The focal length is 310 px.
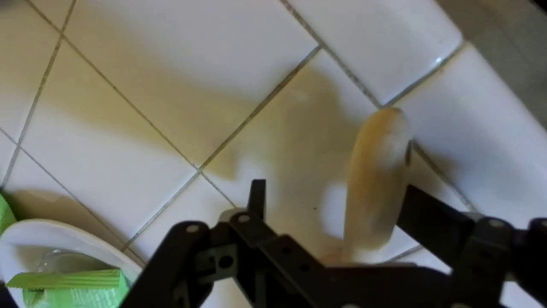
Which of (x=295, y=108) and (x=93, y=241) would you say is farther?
(x=93, y=241)

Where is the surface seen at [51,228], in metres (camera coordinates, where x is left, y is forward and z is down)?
(0.167, 0.233, 0.054)

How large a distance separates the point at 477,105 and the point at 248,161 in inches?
4.47

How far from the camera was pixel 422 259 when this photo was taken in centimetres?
16.7

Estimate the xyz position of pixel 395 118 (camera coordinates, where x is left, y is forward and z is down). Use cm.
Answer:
(-4.7, 12.3, -1.5)

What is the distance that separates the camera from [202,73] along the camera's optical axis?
0.166 m

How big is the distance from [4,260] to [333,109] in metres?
0.323

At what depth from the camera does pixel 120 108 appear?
0.195 meters

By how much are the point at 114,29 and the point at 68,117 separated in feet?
0.262

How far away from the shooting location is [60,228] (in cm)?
22.8

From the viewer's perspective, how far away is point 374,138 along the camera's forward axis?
124mm

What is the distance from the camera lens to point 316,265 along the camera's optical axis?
88mm

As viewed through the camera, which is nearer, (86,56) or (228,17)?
(228,17)

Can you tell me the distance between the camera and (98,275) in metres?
0.231

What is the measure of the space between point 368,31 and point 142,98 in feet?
0.431

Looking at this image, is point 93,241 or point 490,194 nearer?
point 490,194

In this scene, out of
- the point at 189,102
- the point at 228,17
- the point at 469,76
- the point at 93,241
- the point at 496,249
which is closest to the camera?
the point at 496,249

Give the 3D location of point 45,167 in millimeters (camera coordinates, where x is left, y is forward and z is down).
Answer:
(180, 246, 9)

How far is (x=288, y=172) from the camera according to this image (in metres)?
0.174

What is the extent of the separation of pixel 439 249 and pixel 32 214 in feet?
1.066

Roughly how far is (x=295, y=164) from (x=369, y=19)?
0.078m

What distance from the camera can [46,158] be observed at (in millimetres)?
241

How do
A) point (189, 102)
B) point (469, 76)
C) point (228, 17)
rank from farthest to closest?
point (189, 102), point (228, 17), point (469, 76)
